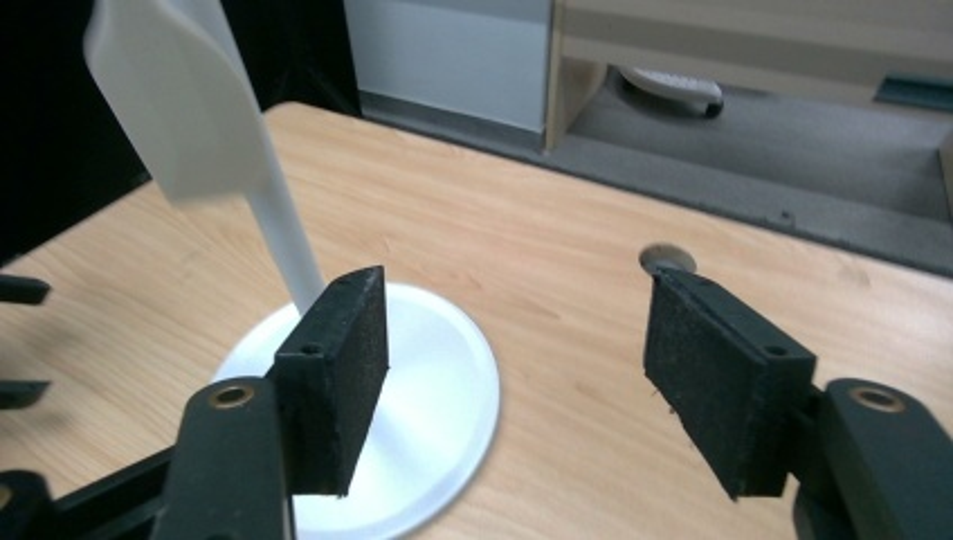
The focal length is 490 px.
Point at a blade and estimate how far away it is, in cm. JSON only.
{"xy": [169, 95], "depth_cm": 16.8}
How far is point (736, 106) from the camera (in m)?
1.895
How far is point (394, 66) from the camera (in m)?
1.729
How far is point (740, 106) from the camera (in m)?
1.894
